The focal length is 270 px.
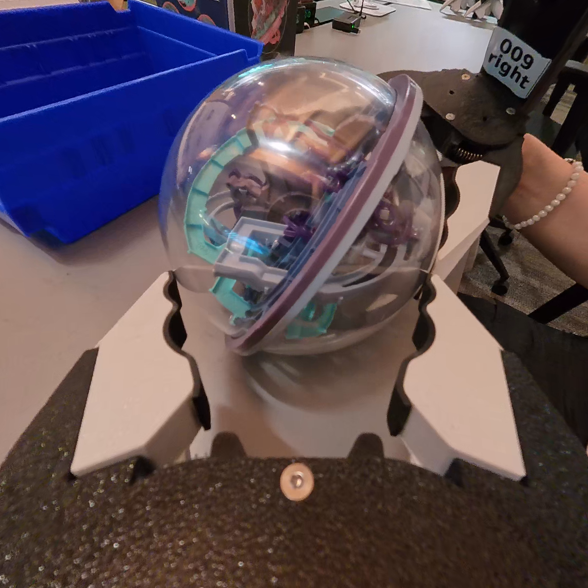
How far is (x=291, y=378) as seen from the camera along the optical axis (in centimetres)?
19.4

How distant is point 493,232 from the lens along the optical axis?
4.947 ft

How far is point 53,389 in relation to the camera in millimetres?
177

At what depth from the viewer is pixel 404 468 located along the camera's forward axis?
0.05 metres

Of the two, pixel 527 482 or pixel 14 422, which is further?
pixel 14 422

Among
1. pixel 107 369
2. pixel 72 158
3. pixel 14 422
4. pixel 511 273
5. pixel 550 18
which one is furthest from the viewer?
pixel 511 273

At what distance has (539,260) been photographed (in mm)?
1419

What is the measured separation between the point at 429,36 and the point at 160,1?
2.792ft

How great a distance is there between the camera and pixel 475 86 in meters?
0.19

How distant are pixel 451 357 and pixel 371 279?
41 mm

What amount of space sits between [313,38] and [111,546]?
98.3cm

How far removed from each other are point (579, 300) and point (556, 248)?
0.53m

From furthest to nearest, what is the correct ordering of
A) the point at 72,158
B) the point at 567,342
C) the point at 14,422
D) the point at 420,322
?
the point at 567,342, the point at 72,158, the point at 14,422, the point at 420,322

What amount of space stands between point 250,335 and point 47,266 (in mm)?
228

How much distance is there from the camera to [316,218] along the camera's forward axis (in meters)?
0.10

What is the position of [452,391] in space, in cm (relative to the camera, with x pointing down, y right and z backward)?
(2.6, 4.2, -7.1)

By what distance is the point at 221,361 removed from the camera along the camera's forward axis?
7.75 inches

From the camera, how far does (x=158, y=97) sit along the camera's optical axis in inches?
9.23

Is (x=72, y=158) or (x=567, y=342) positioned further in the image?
(x=567, y=342)

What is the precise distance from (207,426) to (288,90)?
14.2 centimetres

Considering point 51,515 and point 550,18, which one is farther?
point 550,18

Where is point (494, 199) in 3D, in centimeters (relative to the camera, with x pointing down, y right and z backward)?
(-5.8, 12.3, -16.6)

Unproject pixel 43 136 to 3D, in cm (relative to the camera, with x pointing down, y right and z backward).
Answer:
(-10.5, -16.7, -18.5)
